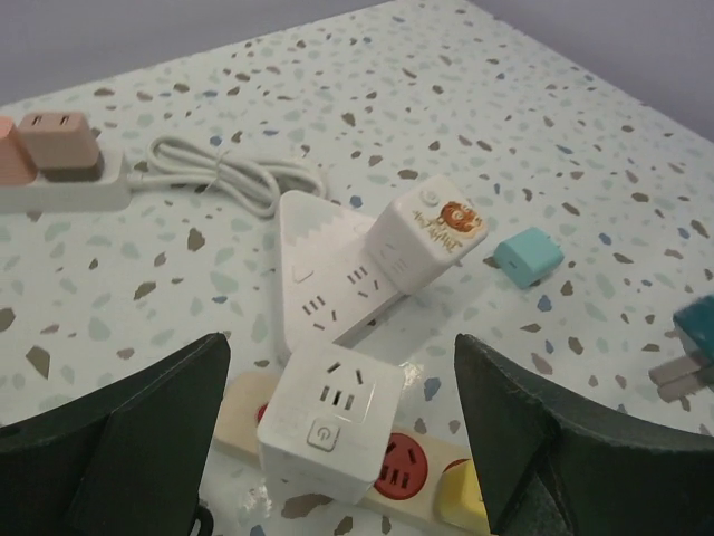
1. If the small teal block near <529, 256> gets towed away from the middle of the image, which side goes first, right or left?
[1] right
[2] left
1
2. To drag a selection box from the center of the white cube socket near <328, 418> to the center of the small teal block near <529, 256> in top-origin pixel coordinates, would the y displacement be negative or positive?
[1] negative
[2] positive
1
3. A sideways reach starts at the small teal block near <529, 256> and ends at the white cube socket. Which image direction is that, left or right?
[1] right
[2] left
2
